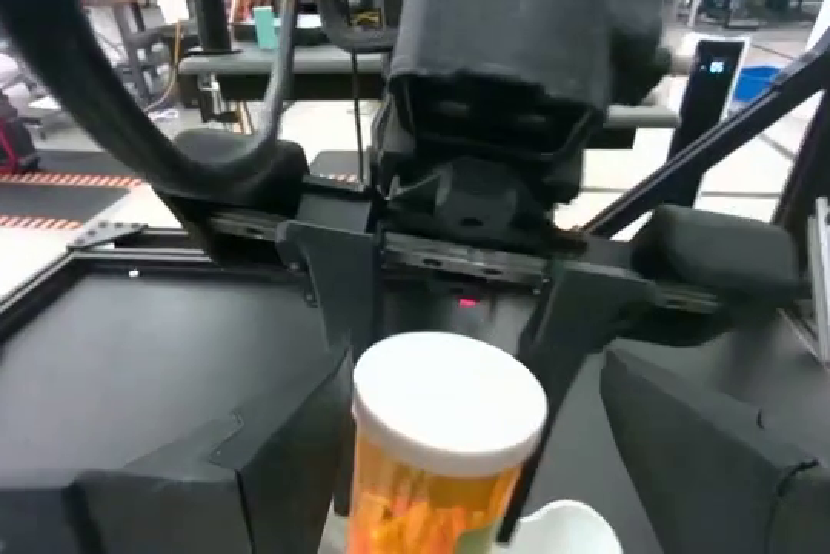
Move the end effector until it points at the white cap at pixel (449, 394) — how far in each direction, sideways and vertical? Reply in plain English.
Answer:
Just 0.7 cm to the left and 0.6 cm down.
